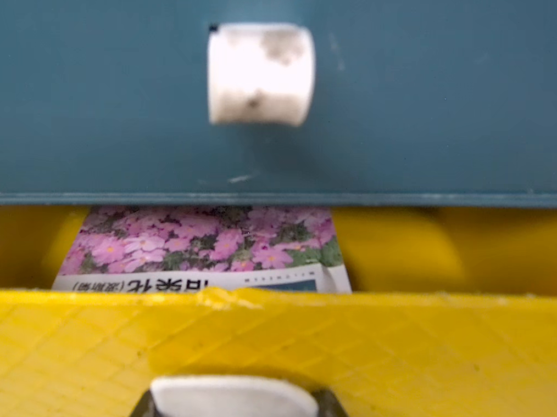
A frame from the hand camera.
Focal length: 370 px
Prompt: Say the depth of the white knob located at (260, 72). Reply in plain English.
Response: In this image, the depth of the white knob located at (260, 72) is roughly 2.0in.

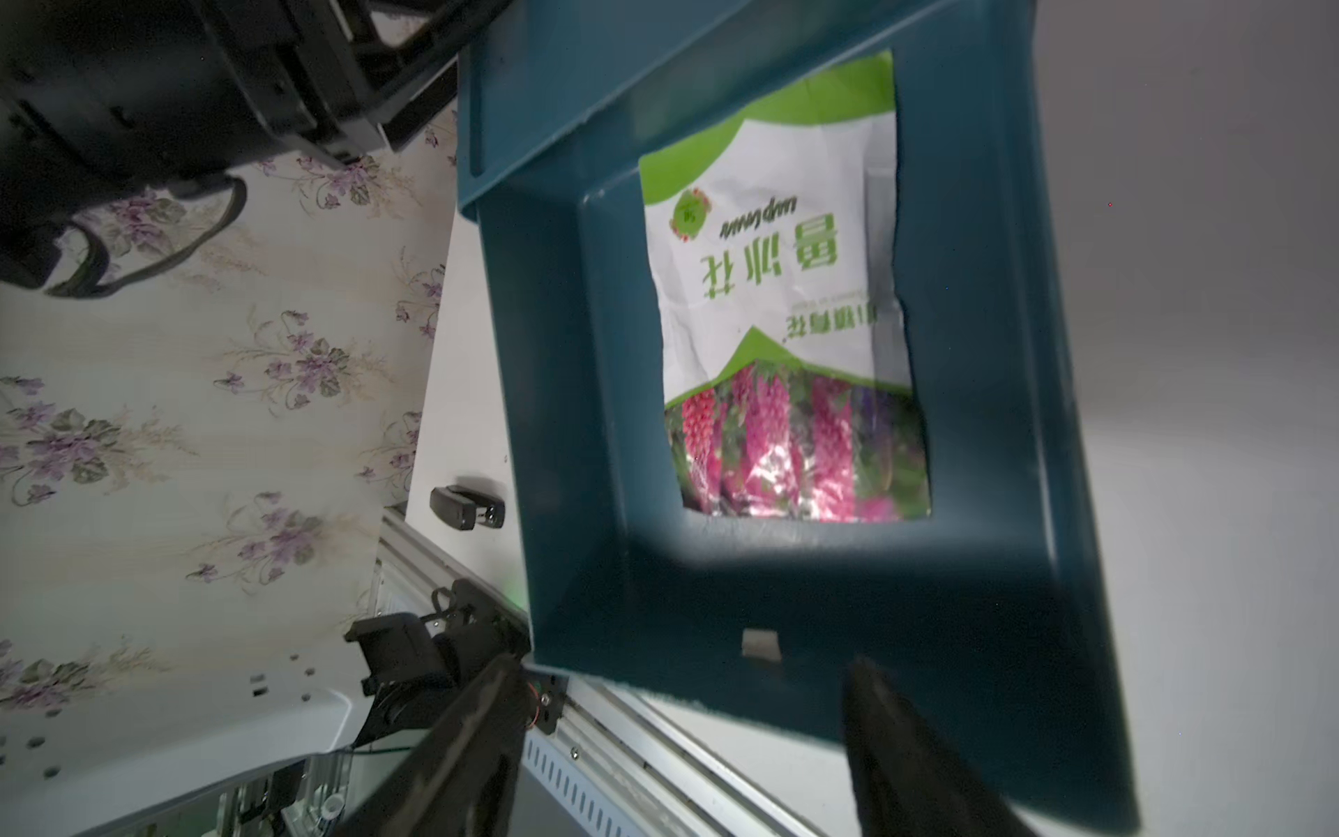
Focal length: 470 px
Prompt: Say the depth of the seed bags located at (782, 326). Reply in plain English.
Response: In this image, the depth of the seed bags located at (782, 326) is roughly 6.9in.

